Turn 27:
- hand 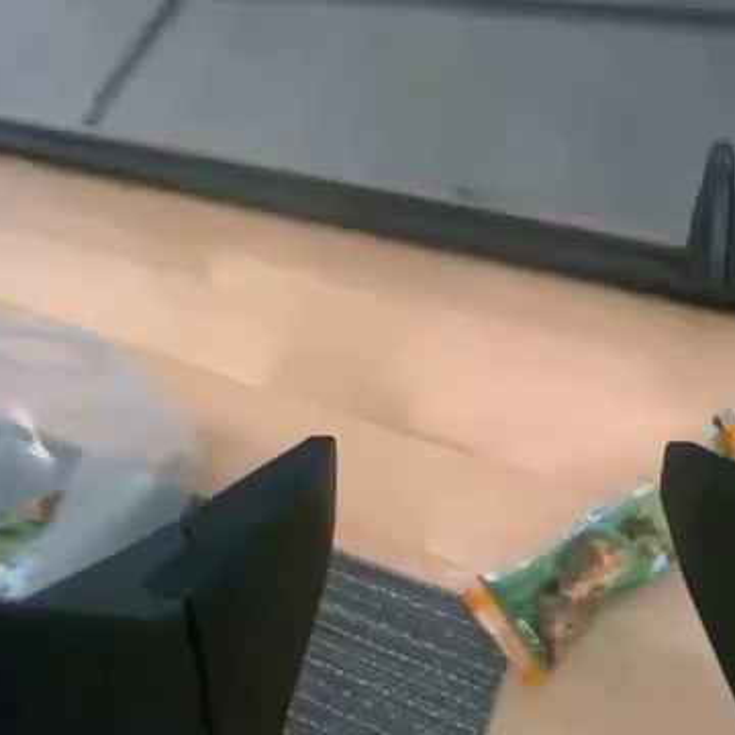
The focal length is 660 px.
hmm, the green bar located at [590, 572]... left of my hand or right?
Confirmed: right.
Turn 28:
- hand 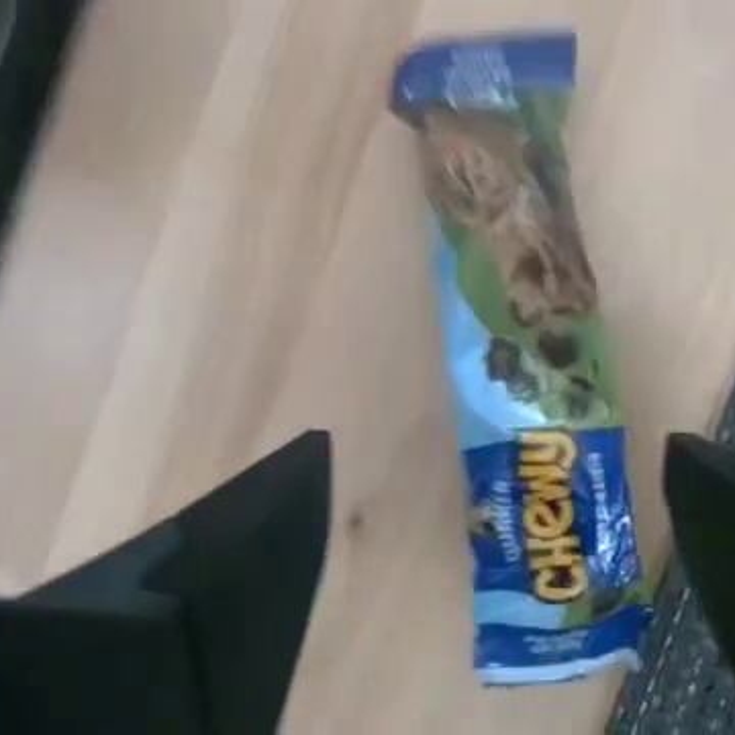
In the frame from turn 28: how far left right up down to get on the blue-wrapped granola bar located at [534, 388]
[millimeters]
Jog 8 millimeters right and 7 millimeters up.
